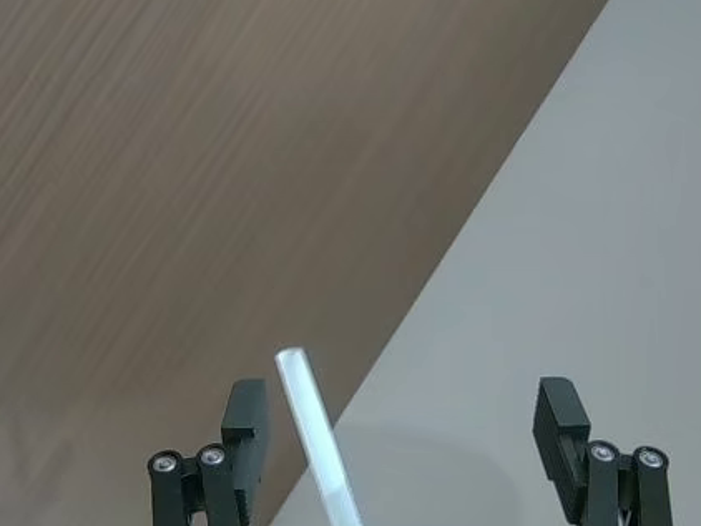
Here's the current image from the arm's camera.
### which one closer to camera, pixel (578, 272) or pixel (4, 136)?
Pixel (4, 136) is closer to the camera.

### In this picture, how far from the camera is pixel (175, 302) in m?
The depth is 0.461m.

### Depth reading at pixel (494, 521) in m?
0.694m or so.

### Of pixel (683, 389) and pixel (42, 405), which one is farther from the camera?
That would be pixel (683, 389).

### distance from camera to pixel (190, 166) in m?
0.403m from the camera.

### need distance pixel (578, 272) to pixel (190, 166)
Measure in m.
They're about 0.474m apart.

